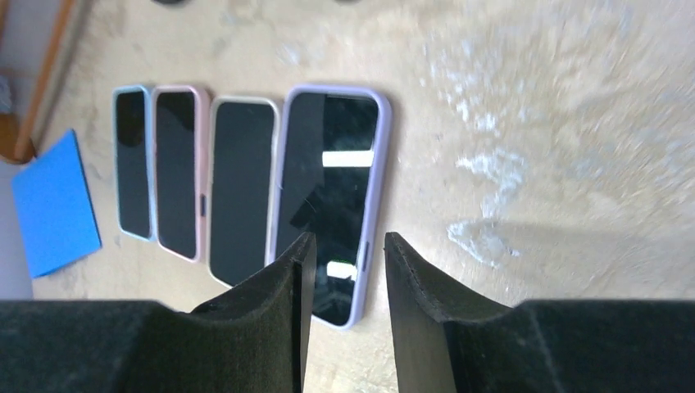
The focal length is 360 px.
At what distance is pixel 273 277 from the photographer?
9.5 centimetres

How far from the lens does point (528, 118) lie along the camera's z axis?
168 millimetres

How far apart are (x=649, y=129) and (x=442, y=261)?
0.11 m

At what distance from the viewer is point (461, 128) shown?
0.18 meters

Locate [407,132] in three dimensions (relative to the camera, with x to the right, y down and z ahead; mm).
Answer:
(30, -40, 202)

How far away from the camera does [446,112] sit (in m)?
0.19

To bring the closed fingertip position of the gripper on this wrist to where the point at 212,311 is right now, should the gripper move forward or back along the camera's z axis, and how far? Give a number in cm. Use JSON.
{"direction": "back", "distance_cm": 7.9}

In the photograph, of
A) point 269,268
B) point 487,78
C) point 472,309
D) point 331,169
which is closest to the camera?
point 472,309

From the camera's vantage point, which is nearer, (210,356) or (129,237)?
(210,356)

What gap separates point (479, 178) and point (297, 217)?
0.12 meters

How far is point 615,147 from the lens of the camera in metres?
0.15

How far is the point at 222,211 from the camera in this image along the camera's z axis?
28.3cm

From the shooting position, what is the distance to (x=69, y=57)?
0.44 m

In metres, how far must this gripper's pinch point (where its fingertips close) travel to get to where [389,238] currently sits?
0.02

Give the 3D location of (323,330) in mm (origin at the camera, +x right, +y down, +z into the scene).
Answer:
(-22, 91, 253)

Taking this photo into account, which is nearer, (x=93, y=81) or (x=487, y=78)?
(x=487, y=78)

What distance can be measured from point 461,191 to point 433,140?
3.2 centimetres

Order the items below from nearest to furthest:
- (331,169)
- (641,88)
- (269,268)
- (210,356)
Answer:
(210,356)
(269,268)
(641,88)
(331,169)

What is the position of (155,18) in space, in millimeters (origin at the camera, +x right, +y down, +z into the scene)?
(-186, -172, 329)

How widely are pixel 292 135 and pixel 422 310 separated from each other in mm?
184

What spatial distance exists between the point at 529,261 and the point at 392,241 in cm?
8.6

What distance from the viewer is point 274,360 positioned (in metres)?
0.07

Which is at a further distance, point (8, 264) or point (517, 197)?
point (8, 264)

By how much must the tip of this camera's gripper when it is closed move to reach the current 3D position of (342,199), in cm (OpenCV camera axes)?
(-0.6, -1.7, 7.0)

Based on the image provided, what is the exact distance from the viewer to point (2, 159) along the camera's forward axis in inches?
20.11

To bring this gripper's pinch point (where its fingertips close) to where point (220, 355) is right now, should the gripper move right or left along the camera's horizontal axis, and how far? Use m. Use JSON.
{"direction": "left", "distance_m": 0.017}
